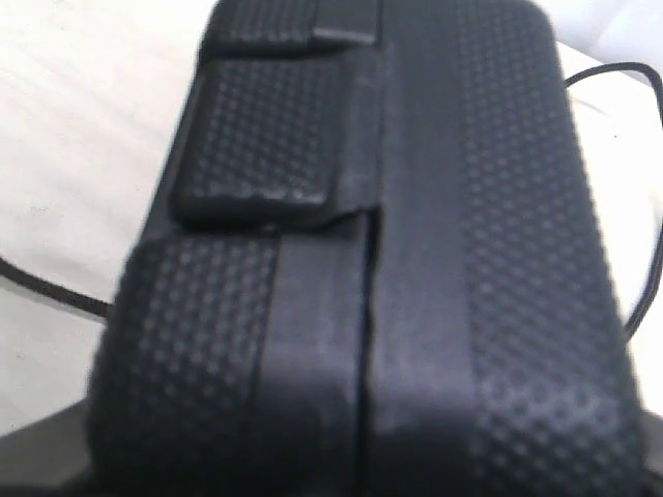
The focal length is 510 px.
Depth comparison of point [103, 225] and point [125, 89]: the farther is point [125, 89].
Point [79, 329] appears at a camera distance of two hundred forty-one millimetres.
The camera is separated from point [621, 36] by four hundred sixty-three millimetres.
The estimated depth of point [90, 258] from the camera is two hundred fifty-nine millimetres.
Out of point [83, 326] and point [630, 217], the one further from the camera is point [630, 217].
